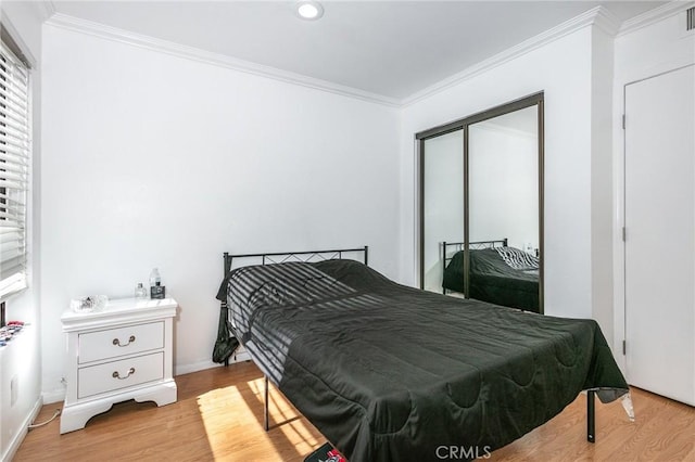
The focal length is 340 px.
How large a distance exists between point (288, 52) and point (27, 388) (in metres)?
2.94

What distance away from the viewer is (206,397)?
7.97 feet

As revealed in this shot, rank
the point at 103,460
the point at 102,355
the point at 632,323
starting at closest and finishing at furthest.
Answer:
the point at 103,460 → the point at 102,355 → the point at 632,323

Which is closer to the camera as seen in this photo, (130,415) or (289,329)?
(289,329)

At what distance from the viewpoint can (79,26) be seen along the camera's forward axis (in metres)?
2.42

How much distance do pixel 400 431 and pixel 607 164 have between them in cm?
255

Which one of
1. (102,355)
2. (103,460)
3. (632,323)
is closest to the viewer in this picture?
(103,460)

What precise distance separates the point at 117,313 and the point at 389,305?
1.75 m

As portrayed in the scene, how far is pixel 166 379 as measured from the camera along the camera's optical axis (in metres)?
2.36

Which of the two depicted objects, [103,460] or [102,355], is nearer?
[103,460]

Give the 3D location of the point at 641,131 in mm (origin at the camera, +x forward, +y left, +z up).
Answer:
(2479, -2118, 716)

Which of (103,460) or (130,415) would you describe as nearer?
(103,460)

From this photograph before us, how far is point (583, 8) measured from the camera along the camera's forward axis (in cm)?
231

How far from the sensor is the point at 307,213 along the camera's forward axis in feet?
11.2

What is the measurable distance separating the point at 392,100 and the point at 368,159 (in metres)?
0.79

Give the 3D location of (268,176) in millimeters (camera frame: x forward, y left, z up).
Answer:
(3199, 733, 510)

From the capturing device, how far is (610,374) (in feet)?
5.86

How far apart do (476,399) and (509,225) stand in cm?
211

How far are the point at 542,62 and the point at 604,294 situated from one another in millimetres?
1823

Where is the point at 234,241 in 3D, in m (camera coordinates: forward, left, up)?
(3.03, 1.00, -0.09)

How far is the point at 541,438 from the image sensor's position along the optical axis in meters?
1.94

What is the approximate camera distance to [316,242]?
347 centimetres

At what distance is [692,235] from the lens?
7.41 ft
